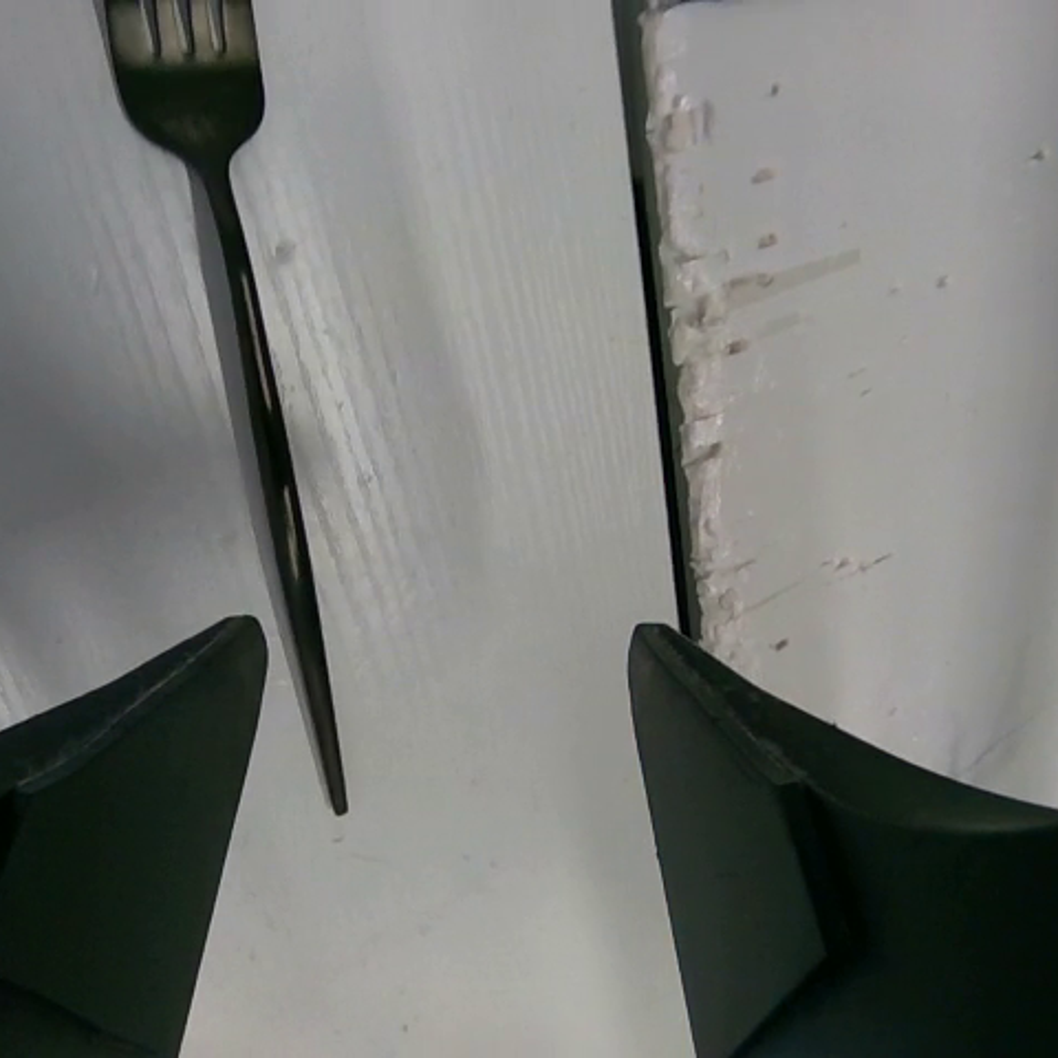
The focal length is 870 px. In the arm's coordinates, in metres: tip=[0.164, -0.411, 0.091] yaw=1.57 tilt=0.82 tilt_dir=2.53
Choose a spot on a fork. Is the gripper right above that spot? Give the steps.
Fork: pixel (254, 355)
Going straight down, the gripper lands at: (315, 560)
Gap right in the image ≈ -0.013 m
Gap up in the image ≈ 0.047 m
Image right, in the arm's axes = (cos(yaw), sin(yaw)) = (cos(1.57), sin(1.57)) = (0.001, 1.000)
Image up, in the arm's axes = (-sin(yaw), cos(yaw)) = (-1.000, 0.001)
Move = gap right × image right + gap up × image up = -0.013 × (0.001, 1.000) + 0.047 × (-1.000, 0.001) = (-0.047, -0.013) m
Target = tip + move = (0.164, -0.411) + (-0.047, -0.013) = (0.117, -0.424) m
Length of the move = √((-0.047)² + (-0.013)²) = 0.049 m
Lined up (within 0.02 m)? 0.049 ≥ 0.02, so no
